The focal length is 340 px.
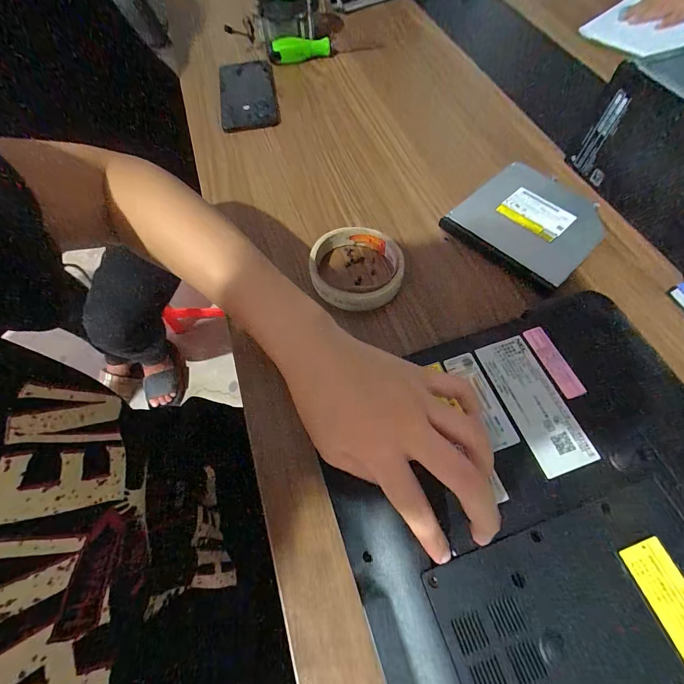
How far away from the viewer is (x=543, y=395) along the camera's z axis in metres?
0.24

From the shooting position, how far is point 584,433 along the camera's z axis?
8.99 inches

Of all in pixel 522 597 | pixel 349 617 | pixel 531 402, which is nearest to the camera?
pixel 522 597

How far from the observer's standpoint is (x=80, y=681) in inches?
6.84

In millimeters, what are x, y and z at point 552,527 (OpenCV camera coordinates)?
(126, 111, 204)

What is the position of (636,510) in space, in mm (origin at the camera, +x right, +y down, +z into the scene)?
(178, 102, 205)

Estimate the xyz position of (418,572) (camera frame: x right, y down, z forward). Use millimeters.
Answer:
(45, 133, 197)

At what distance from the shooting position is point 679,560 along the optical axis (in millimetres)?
194

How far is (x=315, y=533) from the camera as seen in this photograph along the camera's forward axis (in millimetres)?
236

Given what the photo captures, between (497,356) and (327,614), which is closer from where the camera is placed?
(327,614)

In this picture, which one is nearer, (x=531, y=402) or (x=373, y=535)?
(x=373, y=535)

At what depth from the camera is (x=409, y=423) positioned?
0.601ft

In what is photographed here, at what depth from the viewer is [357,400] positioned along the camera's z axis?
19.0 centimetres

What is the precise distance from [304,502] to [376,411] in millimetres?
106

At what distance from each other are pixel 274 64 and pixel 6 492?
2.035 ft

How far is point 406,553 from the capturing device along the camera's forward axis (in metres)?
0.20

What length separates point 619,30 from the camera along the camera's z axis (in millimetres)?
558

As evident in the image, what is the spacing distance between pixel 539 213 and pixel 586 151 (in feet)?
0.33

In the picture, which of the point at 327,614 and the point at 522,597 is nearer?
the point at 522,597

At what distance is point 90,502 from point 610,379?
34.7cm

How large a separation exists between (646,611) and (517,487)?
82 mm

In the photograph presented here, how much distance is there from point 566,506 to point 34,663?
297 millimetres

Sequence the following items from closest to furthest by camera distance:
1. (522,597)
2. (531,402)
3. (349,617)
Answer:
(522,597)
(349,617)
(531,402)
